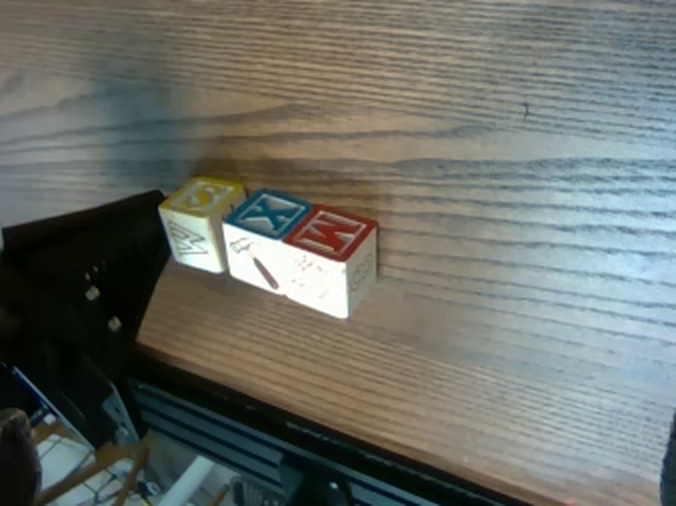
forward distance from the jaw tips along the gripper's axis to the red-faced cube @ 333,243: 158 mm
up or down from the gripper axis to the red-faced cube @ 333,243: down
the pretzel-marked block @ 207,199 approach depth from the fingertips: 195 mm
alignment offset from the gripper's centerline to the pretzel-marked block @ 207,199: left by 64 mm; down by 46 mm
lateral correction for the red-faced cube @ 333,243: left by 6 mm
